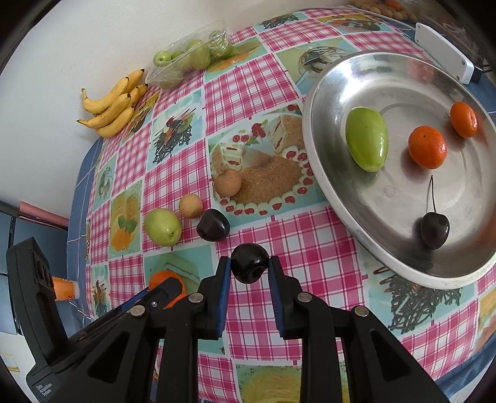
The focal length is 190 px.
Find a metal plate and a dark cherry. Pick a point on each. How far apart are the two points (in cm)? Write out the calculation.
Metal plate: pixel (325, 149), depth ≈ 13.3 cm
Dark cherry: pixel (250, 267), depth ≈ 11.5 cm
Offset in the image plane ≈ 10.2 cm
Depth offset = 13.3 − 11.5 = 1.8 cm
Total distance = √(offset in the image plane² + depth offset²) = √(10.2² + 1.8²) = 10.4 cm
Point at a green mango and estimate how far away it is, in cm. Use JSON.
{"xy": [367, 143], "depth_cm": 11.0}
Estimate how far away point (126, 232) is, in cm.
25.9
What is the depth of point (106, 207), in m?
0.31
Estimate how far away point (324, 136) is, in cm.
13.7
